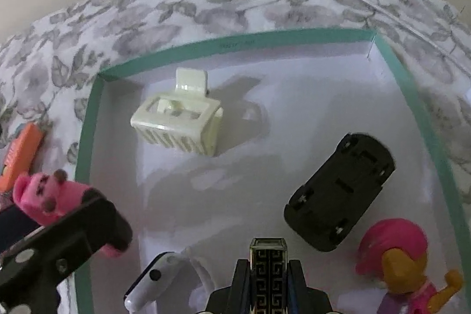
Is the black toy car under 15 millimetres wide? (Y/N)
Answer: N
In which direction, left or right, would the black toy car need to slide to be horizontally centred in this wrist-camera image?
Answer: left
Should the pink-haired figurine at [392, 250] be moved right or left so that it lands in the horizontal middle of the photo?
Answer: left
